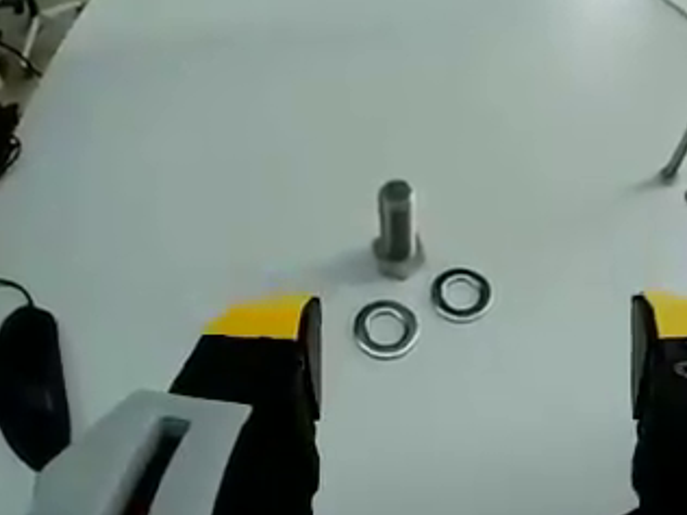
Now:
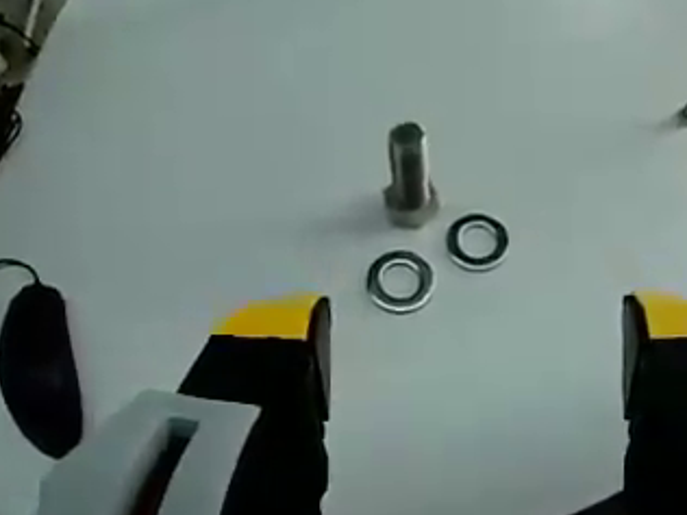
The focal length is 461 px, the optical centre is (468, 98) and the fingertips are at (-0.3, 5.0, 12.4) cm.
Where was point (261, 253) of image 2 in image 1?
[252, 294]
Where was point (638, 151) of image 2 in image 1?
[618, 210]
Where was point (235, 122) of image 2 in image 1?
[229, 168]
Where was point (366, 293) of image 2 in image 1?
[353, 338]
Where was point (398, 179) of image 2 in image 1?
[387, 232]
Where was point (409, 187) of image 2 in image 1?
[397, 240]
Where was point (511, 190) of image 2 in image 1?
[495, 245]
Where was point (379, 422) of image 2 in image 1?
[370, 457]
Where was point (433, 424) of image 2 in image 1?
[419, 462]
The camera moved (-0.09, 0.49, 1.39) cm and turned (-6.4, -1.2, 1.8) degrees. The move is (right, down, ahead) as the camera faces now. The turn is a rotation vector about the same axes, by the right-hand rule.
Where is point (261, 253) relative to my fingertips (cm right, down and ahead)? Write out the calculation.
In image 1: (252, 294)
Lens distortion: too large to triangulate
Depth by eye ≈ 23.7 cm
Right of the camera ≈ -12.0 cm
Down from the camera ≈ 9.0 cm
From the fingertips = (right, down, depth) - fingertips = (-12.0, 9.0, 23.7) - (-0.3, 5.0, 12.4) = (-11.7, 4.0, 11.3) cm
If I closed now, would that point be between the fingertips? no
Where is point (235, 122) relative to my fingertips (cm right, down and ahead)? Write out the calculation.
In image 1: (229, 168)
Lens distortion: too large to triangulate
Depth by eye ≈ 30.3 cm
Right of the camera ≈ -16.8 cm
Down from the camera ≈ 1.8 cm
From the fingertips = (right, down, depth) - fingertips = (-16.8, 1.8, 30.3) - (-0.3, 5.0, 12.4) = (-16.5, -3.2, 17.9) cm
If I closed now, would that point be between the fingertips? no
